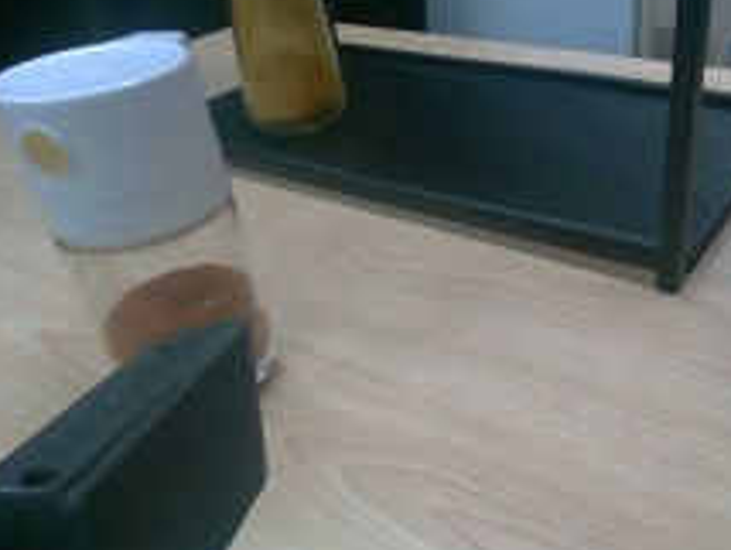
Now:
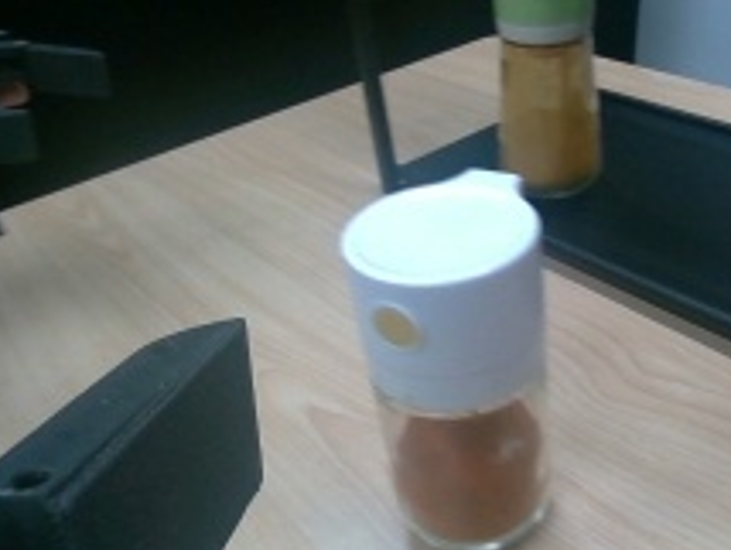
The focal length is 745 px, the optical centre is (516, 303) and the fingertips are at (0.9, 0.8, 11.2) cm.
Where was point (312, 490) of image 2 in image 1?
[42, 395]
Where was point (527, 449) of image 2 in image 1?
[236, 298]
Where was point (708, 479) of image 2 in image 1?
[432, 327]
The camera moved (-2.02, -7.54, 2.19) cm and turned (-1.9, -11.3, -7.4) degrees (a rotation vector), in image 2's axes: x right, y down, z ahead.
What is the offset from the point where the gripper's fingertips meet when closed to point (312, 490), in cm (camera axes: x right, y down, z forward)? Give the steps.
In image 1: (42, 395)
Lens distortion: small
With the camera's turn undone = (42, 395) rotated by (1.9, 11.3, 7.4) degrees = (223, 316)
Shift in y = 316 − 490 = -174 px
Pixels from centre = 316 − 303 = 13 px
Depth = (focal length × move down − pixels from centre × move ahead) / shift = (745 × (-7.54) − 13 × 2.19) / (-174) = (-5617.3 − 28.47) / (-174) = -5645.77 / (-174) = 32.4 cm
Right of the camera = (x − centre x) × depth / focal length = (312 − 516) × 32.4 / 745 = -8.9 cm
Down from the camera = (y − centre y) × depth / focal length = (490 − 303) × 32.4 / 745 = 8.1 cm
Offset = (right, down, depth) − fingertips = (-8.9, 8.1, 32.4) − (0.9, 0.8, 11.2) = (-9.8, 7.3, 21.2) cm
Would closing now pinch that exact spot? no
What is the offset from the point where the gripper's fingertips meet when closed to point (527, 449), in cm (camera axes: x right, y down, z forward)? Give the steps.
In image 1: (236, 298)
Lens distortion: small
With the camera's turn undone = (236, 298) rotated by (1.9, 11.3, 7.4) degrees = (398, 249)
Shift in y = 249 − 449 = -200 px
Pixels from centre = 249 − 303 = -54 px
Depth = (focal length × move down − pixels from centre × move ahead) / shift = (745 × (-7.54) − (-54) × 2.19) / (-200) = (-5617.3 − (-118.26)) / (-200) = -5499.04 / (-200) = 27.5 cm
Right of the camera = (x − centre x) × depth / focal length = (527 − 516) × 27.5 / 745 = 0.4 cm
Down from the camera = (y − centre y) × depth / focal length = (449 − 303) × 27.5 / 745 = 5.4 cm
Offset = (right, down, depth) − fingertips = (0.4, 5.4, 27.5) − (0.9, 0.8, 11.2) = (-0.5, 4.6, 16.3) cm
Would closing now pinch that exact spot? no
